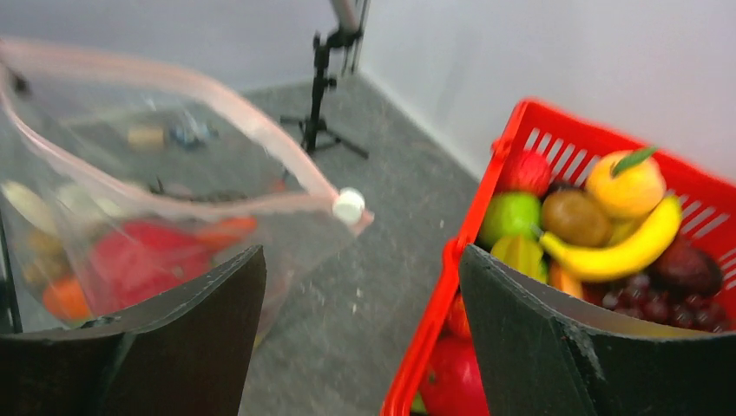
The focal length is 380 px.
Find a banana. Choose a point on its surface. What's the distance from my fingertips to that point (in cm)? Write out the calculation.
Where the fingertips would meet: at (362, 251), depth ~ 15.0 cm
Banana: at (596, 264), depth ~ 39.1 cm
Ahead = object depth - fingertip depth = 39.1 - 15.0 = 24.1 cm
Right of the fingertips ~ 24.3 cm
Down from the fingertips ~ 4.2 cm
Straight-line distance = sqrt(ahead**2 + right**2 + down**2) = sqrt(24.1**2 + 24.3**2 + 4.2**2) = 34.5 cm
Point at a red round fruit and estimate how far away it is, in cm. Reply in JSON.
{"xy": [525, 177], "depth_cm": 46.0}
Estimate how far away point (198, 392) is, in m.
0.09
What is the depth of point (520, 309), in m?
0.09
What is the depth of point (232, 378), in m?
0.11
